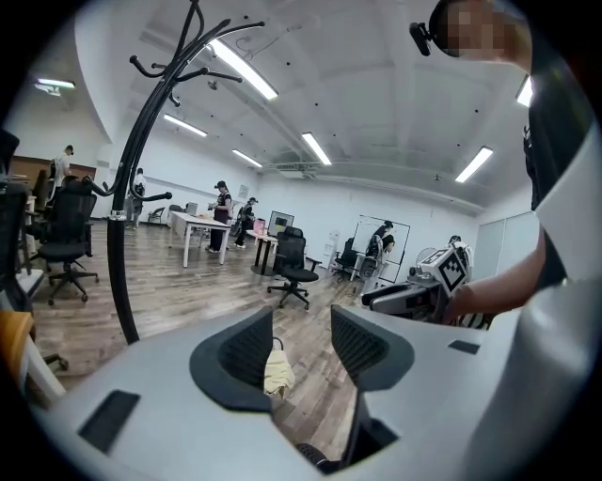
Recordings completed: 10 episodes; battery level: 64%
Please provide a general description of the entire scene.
The photo shows a spacious room with white walls, a wood-look floor and bright strip lights on the ceiling, seen through a wide-angle lens. Several people are standing around the room among tables and office chairs. Gripper jaws with dark pads occupy the foreground, and a black stand with curved hooks rises on the left.
Out of the spot at [271, 168] and the spot at [200, 188], which is closer in?
The spot at [200, 188].
From the camera, how far is the spot at [177, 201]? Round it. Don't use digits.
Three hundred sixty-seven centimetres.
What's the range from the camera to the point seen at [277, 369]? Round it. Don't use digits.
Fifty centimetres.
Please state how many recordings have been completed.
The number of recordings completed is 10 episodes.
Would you say the spot at [265, 276] lies more than 400 centimetres from where the camera is?
No.
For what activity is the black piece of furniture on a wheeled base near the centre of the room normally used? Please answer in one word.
Sitting
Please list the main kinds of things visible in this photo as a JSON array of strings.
["people", "office chairs", "tables", "hooked stand", "ceiling lights", "gripper jaws", "pale yellow cloth-like item"]
